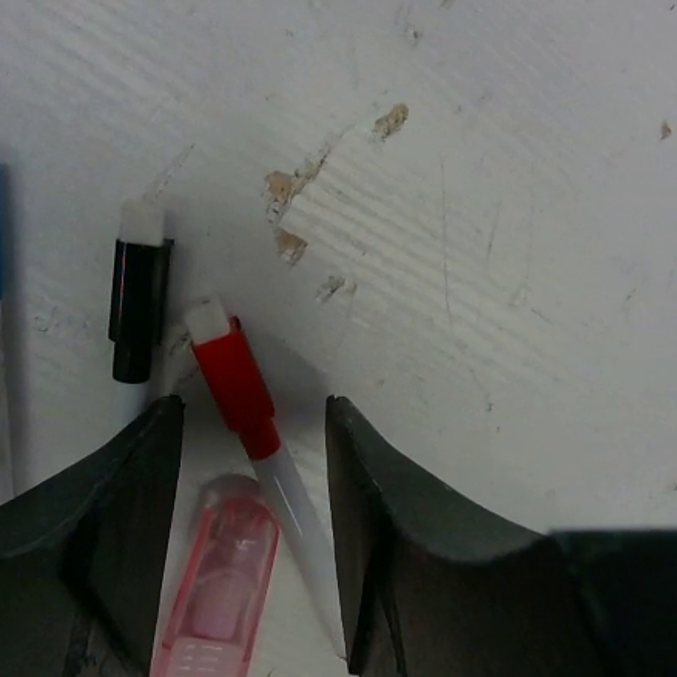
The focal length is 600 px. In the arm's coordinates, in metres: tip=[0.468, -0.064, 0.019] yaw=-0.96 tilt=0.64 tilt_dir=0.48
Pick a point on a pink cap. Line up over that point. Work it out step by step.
Pink cap: at (208, 642)
Going straight down, the gripper lands at: (261, 410)
Error right in the image ≈ -0.015 m
Error up in the image ≈ -0.062 m
Image right, in the arm's axes = (cos(yaw), sin(yaw)) = (cos(-0.96), sin(-0.96)) = (0.574, -0.819)
Image up, in the arm's axes = (-sin(yaw), cos(yaw)) = (0.819, 0.574)
Move = error right × image right + error up × image up = -0.015 × (0.574, -0.819) + (-0.062) × (0.819, 0.574) = (-0.059, -0.023) m
New position = tip + move = (0.468, -0.064) + (-0.059, -0.023) = (0.409, -0.087) m
Length of the move = √((-0.059)² + (-0.023)²) = 0.063 m
Already lined up (within 0.02 m)? 0.063 ≥ 0.02, so no
